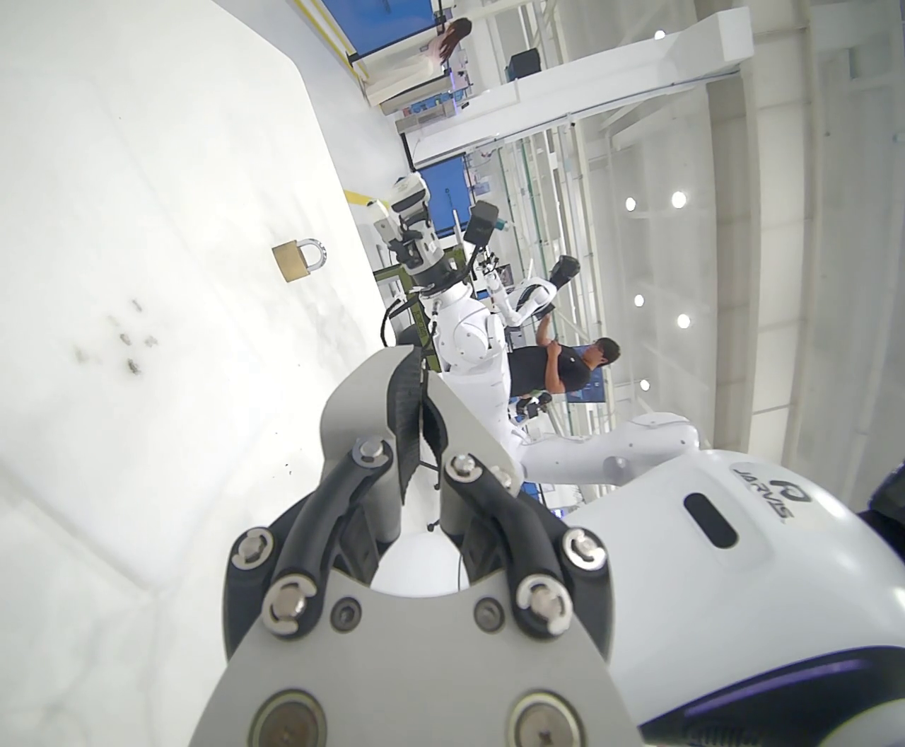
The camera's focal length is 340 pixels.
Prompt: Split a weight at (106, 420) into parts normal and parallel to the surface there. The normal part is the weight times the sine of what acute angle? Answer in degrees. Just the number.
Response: 90

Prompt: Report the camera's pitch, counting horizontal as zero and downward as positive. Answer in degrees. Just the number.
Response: 7

